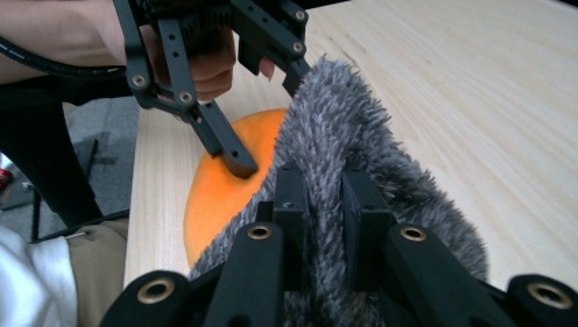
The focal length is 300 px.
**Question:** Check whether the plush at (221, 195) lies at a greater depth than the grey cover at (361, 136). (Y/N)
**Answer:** Y

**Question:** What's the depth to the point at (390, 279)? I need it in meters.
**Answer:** 0.066 m

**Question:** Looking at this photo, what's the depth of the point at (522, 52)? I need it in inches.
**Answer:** 13.8 in

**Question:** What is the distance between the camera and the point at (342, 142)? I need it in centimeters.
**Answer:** 8.7 cm

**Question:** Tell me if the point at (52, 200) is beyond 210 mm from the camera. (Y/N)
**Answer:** Y

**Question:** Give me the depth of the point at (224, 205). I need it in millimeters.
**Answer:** 123 mm

